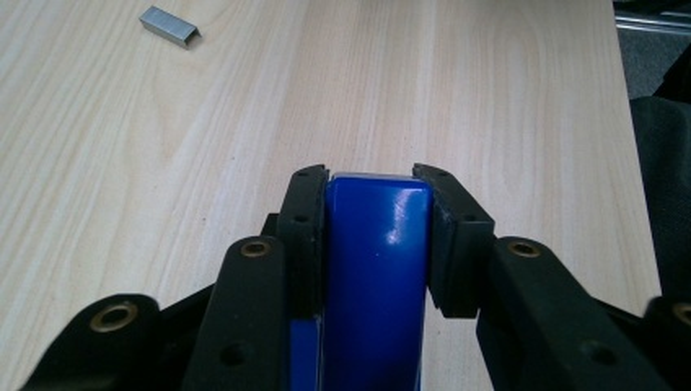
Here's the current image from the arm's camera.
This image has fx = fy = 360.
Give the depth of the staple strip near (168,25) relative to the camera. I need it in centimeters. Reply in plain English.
The distance from the camera to the staple strip near (168,25) comes out to 20.9 cm.
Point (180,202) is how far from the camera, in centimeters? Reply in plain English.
The depth of point (180,202) is 17.6 cm.
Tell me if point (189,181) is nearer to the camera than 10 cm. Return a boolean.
False
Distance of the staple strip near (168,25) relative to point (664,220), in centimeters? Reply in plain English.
Measured point to point, point (664,220) and the staple strip near (168,25) are 30.1 cm apart.
